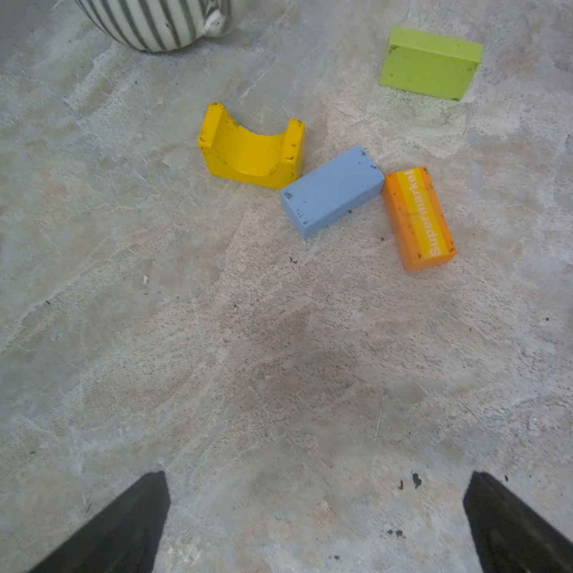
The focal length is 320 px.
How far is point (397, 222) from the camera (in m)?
0.20
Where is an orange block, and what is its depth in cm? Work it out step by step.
Pixel: (411, 199)
Opposite edges: (403, 170), (432, 266)
Apparent span = sqrt((432 - 403)^2 + (266 - 170)^2) = 100 px
Actual span: about 6.0 cm
Distance = focal length * actual span / apparent span = 320 * 6.0 / 100 = 19.2 cm
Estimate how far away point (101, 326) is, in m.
0.19
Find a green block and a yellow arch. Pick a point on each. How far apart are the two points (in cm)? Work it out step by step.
Green block: pixel (430, 62), depth: about 21.3 cm
Yellow arch: pixel (261, 160), depth: about 20.3 cm
Gap in the image plane: about 12.8 cm
Depth gap = 21.3 - 20.3 = 1.0 cm
Straight-line distance = sqrt(gap in the image plane^2 + depth gap^2) = sqrt(12.8^2 + 1.0^2) = 12.8 cm
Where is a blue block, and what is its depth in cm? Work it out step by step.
Pixel: (328, 192)
Opposite edges: (289, 216), (374, 163)
Apparent span = sqrt((374 - 289)^2 + (216 - 163)^2) = 100 px
Actual span: about 6.3 cm
Distance = focal length * actual span / apparent span = 320 * 6.3 / 100 = 20.2 cm
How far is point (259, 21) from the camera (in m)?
0.25
